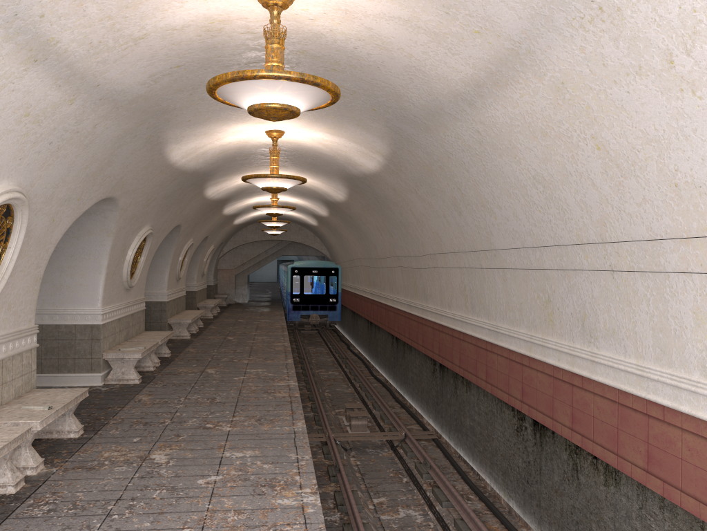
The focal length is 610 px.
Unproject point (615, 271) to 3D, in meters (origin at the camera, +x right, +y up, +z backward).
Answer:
(2.12, -0.05, -4.96)

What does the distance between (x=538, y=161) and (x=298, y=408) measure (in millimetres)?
4754

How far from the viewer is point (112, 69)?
522cm

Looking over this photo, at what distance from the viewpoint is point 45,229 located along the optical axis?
6.74 metres

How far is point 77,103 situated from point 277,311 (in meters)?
20.2

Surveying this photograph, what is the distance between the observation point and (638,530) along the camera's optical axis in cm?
496

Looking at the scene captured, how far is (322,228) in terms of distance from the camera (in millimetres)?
23972

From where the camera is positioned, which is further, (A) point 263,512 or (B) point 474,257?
(B) point 474,257

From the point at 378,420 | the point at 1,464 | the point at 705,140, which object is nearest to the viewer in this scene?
the point at 705,140

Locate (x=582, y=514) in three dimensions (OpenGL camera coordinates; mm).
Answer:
(2194, -2380, -5870)

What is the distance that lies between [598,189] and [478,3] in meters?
1.71

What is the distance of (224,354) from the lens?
522 inches

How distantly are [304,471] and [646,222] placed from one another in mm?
3710

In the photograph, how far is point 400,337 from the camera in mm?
13863

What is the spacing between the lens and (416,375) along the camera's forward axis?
1272 centimetres

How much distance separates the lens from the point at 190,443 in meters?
6.69

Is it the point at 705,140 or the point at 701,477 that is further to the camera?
the point at 701,477

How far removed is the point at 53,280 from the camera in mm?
9658

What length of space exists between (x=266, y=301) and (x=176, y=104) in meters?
25.8

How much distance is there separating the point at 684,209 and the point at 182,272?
15.5 meters

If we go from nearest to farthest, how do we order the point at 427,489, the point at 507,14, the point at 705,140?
1. the point at 705,140
2. the point at 507,14
3. the point at 427,489

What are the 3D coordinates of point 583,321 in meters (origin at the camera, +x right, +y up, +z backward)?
(2.12, -0.52, -5.64)

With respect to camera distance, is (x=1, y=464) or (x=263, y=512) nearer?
(x=263, y=512)
